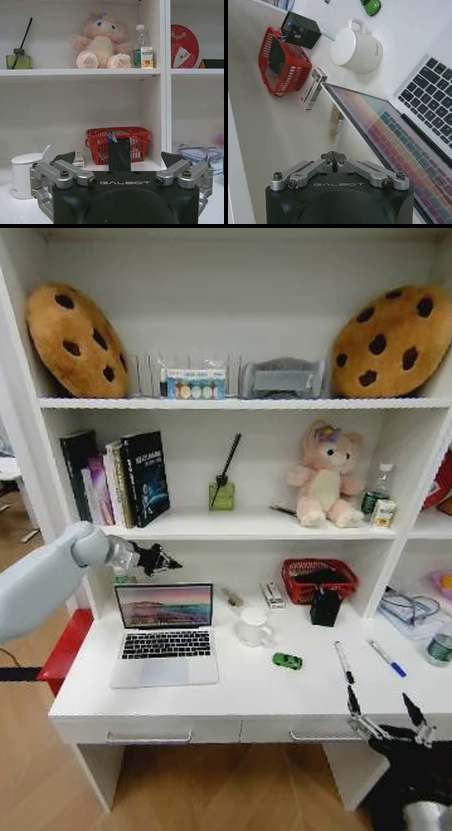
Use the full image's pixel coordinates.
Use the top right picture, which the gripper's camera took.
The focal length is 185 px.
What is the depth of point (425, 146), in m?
0.322
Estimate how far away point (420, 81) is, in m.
0.360
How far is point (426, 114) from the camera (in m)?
0.350
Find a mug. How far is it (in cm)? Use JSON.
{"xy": [356, 49], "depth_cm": 38.8}
